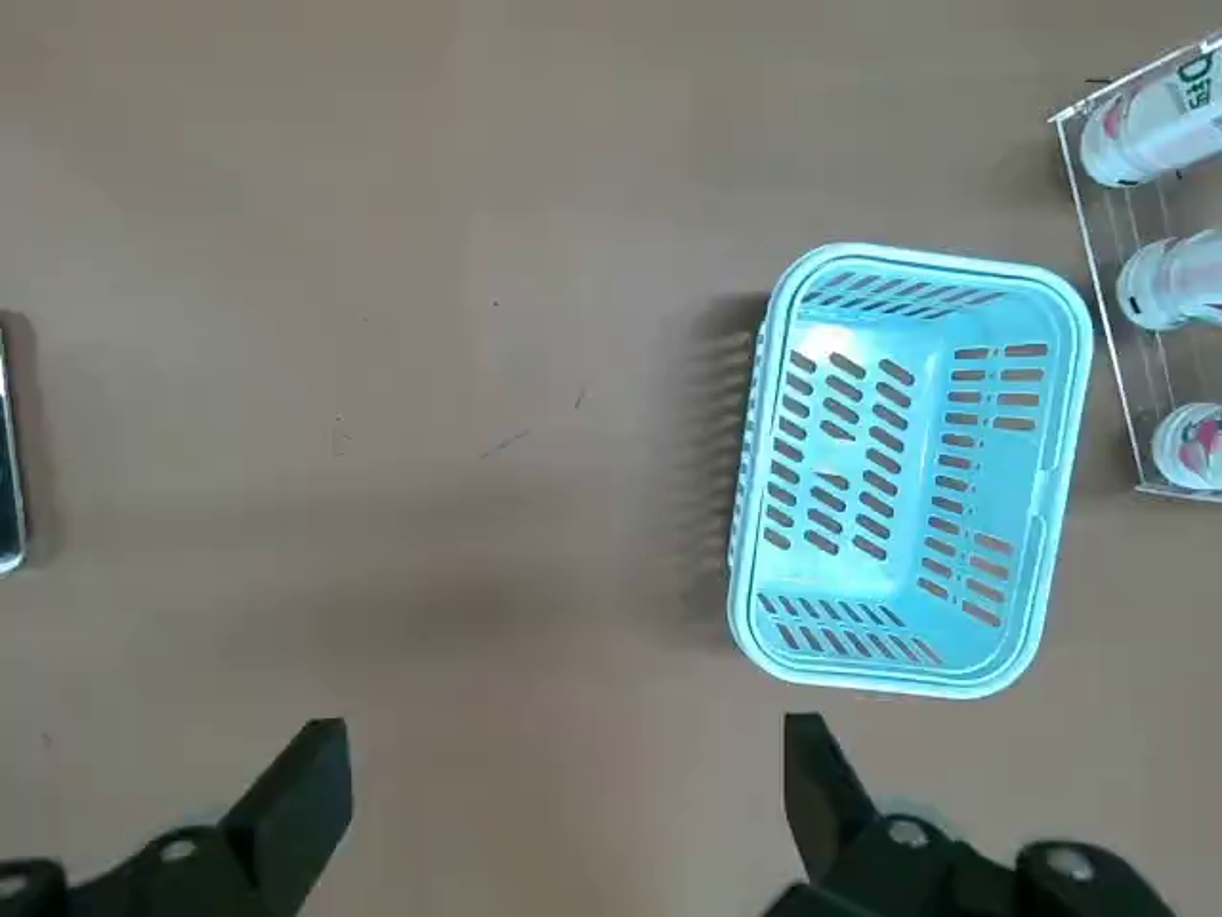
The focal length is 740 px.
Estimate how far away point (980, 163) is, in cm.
58.4
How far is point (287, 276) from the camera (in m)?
0.578
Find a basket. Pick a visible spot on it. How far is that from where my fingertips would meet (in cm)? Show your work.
Where the fingertips would meet: pixel (572, 721), depth ≈ 15.6 cm
Basket: pixel (907, 488), depth ≈ 60.2 cm
Forward = object depth - fingertip depth = 60.2 - 15.6 = 44.6 cm
Right of the fingertips ≈ 24.9 cm
Down from the fingertips ≈ -3.3 cm
Distance = √(forward² + right² + down²) = √(44.6² + 24.9² + (-3.3)²) = 51.2 cm
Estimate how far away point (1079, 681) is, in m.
0.627
